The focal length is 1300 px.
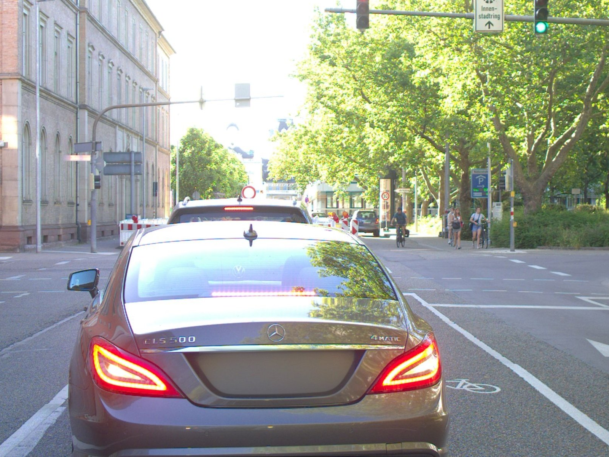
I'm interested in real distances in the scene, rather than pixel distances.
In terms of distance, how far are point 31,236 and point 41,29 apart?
7.80 m

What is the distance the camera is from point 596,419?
31.7 feet

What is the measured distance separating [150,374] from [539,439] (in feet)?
12.5

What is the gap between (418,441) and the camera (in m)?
5.74

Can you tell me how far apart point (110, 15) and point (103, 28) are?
207cm

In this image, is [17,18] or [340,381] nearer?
[340,381]

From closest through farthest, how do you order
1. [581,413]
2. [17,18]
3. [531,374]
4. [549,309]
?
[581,413] → [531,374] → [549,309] → [17,18]

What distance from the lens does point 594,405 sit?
10458mm

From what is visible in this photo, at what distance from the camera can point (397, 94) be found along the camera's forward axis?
6618cm

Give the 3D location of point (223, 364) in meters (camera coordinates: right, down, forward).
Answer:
(-0.35, 0.59, 5.68)

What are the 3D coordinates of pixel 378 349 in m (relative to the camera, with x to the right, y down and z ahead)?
(0.33, 0.53, 5.75)

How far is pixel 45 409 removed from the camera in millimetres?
10119

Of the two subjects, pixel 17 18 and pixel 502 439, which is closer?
pixel 502 439

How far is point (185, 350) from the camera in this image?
566cm

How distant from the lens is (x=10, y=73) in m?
44.1

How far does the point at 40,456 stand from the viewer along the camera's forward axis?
26.7 feet

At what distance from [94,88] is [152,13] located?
2174 centimetres

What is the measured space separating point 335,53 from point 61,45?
23030mm

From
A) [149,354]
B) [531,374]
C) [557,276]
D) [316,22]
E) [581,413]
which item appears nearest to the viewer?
[149,354]

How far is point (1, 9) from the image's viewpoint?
44251mm

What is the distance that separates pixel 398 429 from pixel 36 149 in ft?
138

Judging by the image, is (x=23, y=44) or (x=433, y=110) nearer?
(x=23, y=44)

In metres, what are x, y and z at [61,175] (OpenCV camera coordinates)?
(-9.34, -2.01, 50.12)
